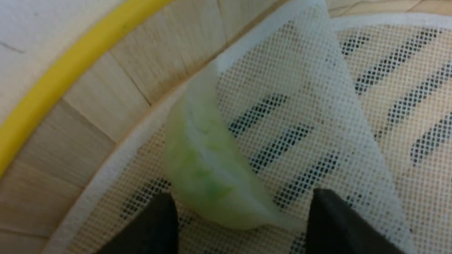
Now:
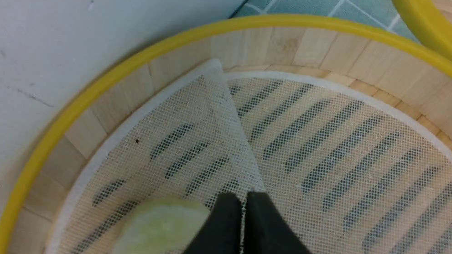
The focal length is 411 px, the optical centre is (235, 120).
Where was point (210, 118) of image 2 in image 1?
[308, 93]
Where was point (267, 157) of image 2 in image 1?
[412, 166]
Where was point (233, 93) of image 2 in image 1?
[346, 52]
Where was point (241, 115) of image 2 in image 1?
[361, 89]
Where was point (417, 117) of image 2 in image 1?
out of view
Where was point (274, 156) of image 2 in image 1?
[425, 164]
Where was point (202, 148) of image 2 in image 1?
[292, 146]
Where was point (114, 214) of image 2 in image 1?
hidden
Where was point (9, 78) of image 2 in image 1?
out of view
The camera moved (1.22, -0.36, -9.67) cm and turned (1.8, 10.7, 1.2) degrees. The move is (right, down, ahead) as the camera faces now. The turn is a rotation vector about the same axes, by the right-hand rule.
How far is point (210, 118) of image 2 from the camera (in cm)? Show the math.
Match in image 1: (308, 93)
Lens distortion: small
With the camera's turn undone = (308, 93) rotated by (-1.8, -10.7, -1.2) degrees = (230, 106)
Shift in x = 230 - 210 = 20 px
Pixels from centre = 230 - 235 = -5 px
Depth = (focal length * move right - pixels from centre * move ahead) / shift = (411 * 1.22 - (-5) * (-9.67)) / 20 = (501.42 - 48.35) / 20 = 453.07 / 20 = 22.7 cm
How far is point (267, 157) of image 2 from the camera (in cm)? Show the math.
Match in image 1: (412, 166)
Lens distortion: small
With the camera's turn undone = (412, 166) rotated by (-1.8, -10.7, -1.2) degrees = (328, 173)
Shift in x = 328 - 267 = 61 px
Pixels from centre = 328 - 235 = 93 px
Depth = (focal length * move right - pixels from centre * move ahead) / shift = (411 * 1.22 - 93 * (-9.67)) / 61 = (501.42 - (-899.31)) / 61 = 1400.73 / 61 = 23.0 cm
